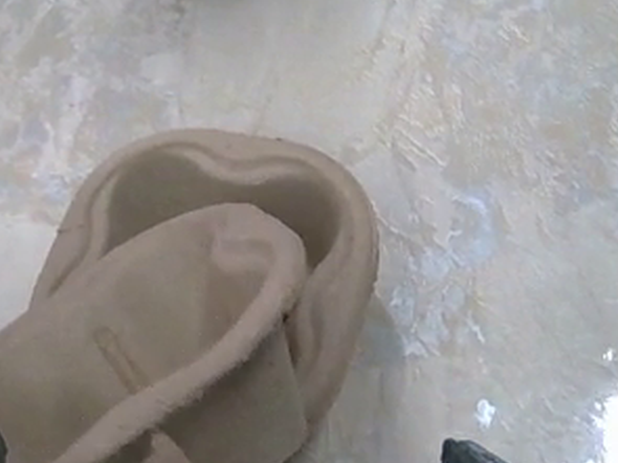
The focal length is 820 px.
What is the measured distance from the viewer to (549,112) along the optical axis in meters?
0.345

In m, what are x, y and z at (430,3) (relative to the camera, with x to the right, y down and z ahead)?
(0.054, -0.101, 0.381)

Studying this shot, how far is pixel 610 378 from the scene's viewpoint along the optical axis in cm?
28.8

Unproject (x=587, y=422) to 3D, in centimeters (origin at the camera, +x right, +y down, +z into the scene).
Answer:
(9.6, 6.6, 28.1)

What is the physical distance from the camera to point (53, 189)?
0.356 meters

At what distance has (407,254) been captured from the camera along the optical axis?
1.052ft

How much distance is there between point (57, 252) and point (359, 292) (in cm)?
10.1

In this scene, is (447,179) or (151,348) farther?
(447,179)

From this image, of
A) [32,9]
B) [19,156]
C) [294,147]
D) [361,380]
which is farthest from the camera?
[32,9]

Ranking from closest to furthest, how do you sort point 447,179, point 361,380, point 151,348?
point 151,348, point 361,380, point 447,179

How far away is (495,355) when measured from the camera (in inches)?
11.68

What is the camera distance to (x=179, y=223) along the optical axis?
239 mm

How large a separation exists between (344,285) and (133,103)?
0.170 meters

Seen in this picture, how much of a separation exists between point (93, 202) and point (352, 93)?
0.134 m

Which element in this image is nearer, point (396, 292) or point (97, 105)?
point (396, 292)

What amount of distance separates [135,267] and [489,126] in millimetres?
175

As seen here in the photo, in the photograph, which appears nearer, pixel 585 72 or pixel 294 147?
pixel 294 147

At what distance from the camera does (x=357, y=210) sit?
262 millimetres

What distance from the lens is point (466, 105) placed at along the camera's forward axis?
35.1cm

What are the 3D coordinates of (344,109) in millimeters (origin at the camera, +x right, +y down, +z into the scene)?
(15, -51, 358)

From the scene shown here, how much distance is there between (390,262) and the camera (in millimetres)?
320

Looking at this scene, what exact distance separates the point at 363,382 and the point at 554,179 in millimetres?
112

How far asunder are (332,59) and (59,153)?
0.420 ft
